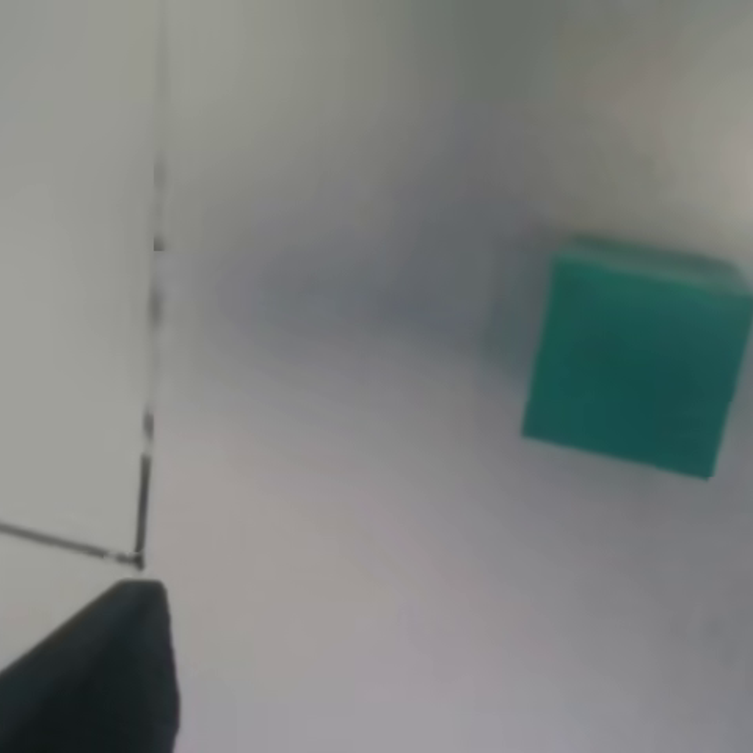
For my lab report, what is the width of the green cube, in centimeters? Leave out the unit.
3.9
